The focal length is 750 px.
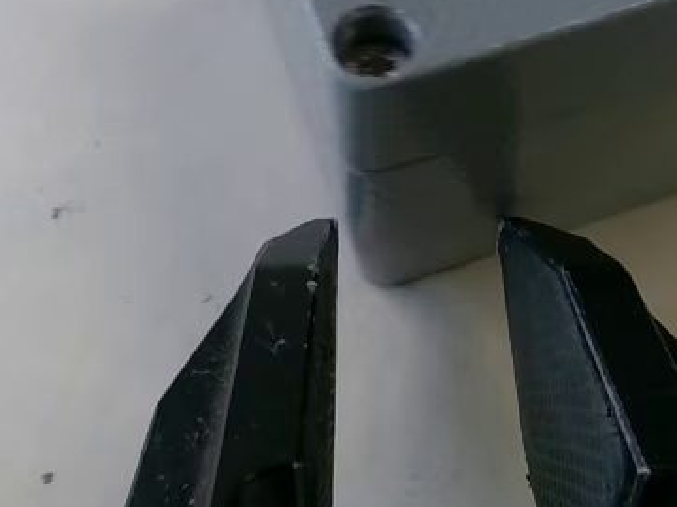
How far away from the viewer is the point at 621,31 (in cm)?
6.2

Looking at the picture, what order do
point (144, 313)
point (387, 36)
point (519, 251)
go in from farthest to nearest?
point (144, 313) → point (519, 251) → point (387, 36)

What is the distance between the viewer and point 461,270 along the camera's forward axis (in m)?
0.11

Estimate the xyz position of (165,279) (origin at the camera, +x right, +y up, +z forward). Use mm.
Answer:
(-27, -4, 116)

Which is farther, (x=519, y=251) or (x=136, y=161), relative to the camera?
(x=136, y=161)

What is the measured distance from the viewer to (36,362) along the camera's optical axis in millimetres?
113

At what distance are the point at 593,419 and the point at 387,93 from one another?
0.03m

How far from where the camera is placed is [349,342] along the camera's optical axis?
0.11m

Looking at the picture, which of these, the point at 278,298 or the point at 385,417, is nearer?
the point at 278,298

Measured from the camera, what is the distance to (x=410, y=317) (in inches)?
4.41

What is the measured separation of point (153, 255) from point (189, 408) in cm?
5.5

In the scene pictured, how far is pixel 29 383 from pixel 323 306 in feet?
0.19

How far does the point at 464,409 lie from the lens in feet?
0.35

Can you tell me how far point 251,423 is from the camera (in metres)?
0.06

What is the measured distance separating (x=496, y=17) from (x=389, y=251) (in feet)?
0.14

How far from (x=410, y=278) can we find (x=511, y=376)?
0.066 ft

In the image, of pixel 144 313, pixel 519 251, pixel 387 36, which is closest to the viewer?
pixel 387 36

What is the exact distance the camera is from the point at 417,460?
10.3 cm

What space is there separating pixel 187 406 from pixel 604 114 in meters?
0.05

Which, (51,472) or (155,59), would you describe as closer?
(51,472)

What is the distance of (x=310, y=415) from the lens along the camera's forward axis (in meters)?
0.06

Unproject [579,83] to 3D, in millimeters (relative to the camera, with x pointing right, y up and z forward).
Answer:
(23, 16, 68)

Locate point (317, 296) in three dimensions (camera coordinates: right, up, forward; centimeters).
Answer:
(-0.2, -0.4, 7.5)
